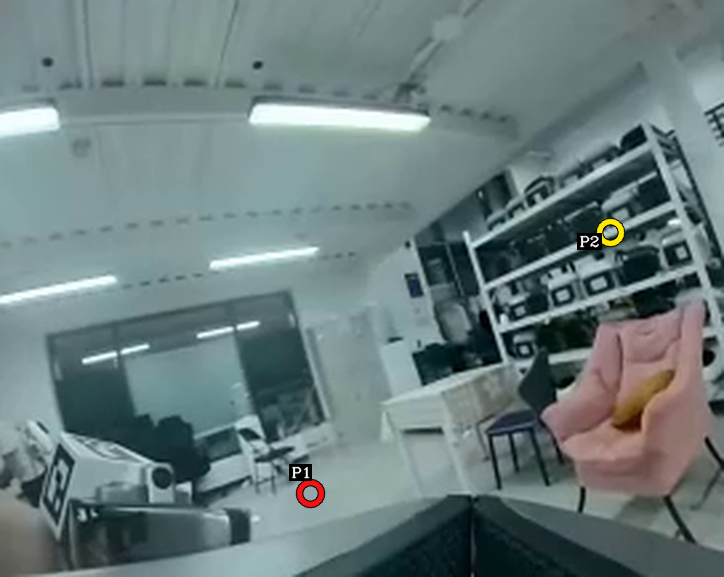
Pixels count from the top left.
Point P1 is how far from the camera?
374cm

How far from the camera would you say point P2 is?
237cm

